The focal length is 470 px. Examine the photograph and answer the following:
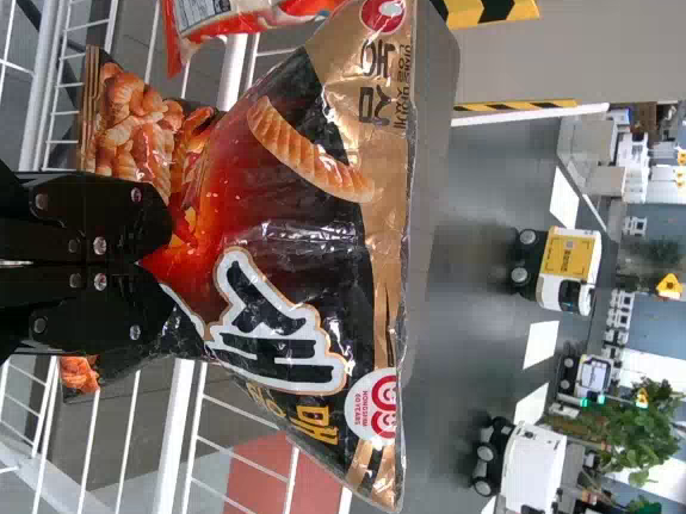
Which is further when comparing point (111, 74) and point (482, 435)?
point (482, 435)

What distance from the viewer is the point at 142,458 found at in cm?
48.6

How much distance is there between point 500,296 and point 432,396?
4.315 ft

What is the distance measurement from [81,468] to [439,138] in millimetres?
889

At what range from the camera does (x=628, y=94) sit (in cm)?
157.2

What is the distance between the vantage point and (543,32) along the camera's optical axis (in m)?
1.418

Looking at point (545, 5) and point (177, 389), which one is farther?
point (545, 5)

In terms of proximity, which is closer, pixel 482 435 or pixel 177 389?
pixel 177 389

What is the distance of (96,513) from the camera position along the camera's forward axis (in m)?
0.340

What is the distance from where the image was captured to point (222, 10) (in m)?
0.219

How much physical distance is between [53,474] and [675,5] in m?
1.548

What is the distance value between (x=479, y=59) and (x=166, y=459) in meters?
1.700

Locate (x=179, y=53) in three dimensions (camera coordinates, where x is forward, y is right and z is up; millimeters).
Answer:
(240, -84, 105)

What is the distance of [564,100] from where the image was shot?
1733 mm

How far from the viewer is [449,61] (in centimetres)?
103.6

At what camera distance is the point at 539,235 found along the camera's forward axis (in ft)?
13.908

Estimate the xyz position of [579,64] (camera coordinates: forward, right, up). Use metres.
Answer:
(1.505, 0.757, 0.618)
